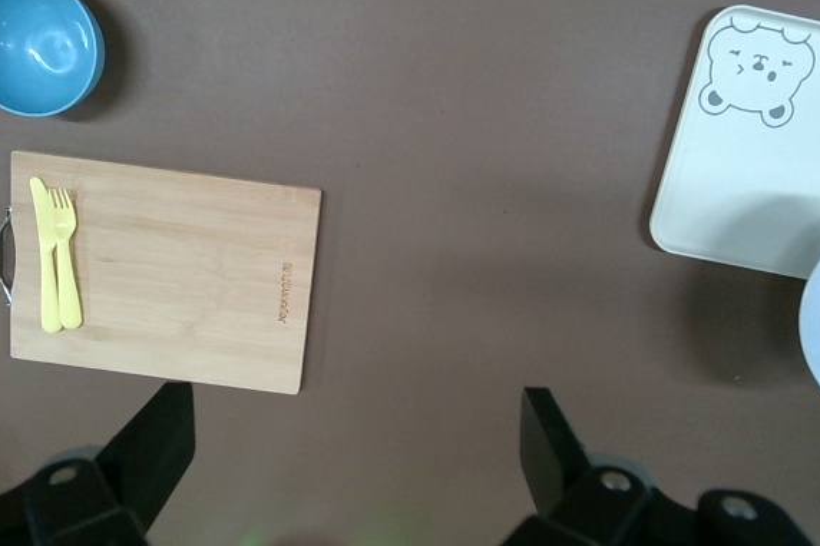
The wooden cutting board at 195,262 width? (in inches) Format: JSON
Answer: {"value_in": 12.8}
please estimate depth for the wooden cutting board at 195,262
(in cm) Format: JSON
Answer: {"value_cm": 60.6}
